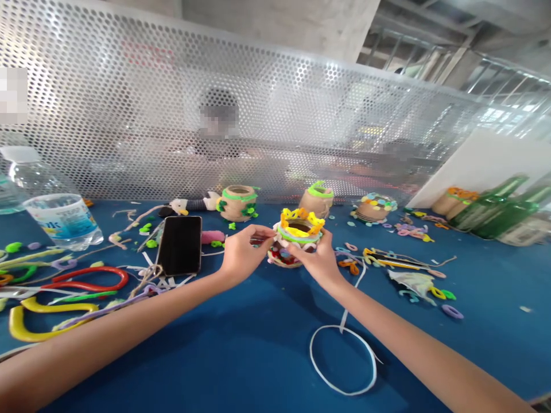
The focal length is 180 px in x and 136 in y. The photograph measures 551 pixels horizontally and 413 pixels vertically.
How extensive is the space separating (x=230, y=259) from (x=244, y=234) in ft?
0.173

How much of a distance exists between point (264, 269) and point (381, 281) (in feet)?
0.825

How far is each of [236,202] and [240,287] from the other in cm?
24.8

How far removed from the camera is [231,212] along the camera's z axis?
47.6 centimetres

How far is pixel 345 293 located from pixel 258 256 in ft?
0.475

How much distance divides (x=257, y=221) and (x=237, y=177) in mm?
270

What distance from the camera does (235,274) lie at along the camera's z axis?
25.0cm

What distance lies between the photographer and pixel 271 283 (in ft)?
1.098

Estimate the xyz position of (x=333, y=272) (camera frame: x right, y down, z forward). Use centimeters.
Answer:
(8.8, 13.3, 28.0)

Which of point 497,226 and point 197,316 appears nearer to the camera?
point 197,316

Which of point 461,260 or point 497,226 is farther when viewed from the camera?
point 497,226

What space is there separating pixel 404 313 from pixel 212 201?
53.4cm

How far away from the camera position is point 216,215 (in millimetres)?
517

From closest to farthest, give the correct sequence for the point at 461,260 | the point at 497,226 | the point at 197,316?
the point at 197,316 < the point at 461,260 < the point at 497,226

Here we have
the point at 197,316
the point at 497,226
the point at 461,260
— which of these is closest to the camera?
the point at 197,316

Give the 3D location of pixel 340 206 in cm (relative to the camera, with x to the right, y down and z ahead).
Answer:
(25.9, -0.1, 75.4)

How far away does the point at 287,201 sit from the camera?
710 mm

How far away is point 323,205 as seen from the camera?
0.539m

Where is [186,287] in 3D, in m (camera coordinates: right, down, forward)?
(-0.114, 0.138, 0.225)

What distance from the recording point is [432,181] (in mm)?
779

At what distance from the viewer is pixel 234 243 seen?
0.270m

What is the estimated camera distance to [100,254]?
32.9cm
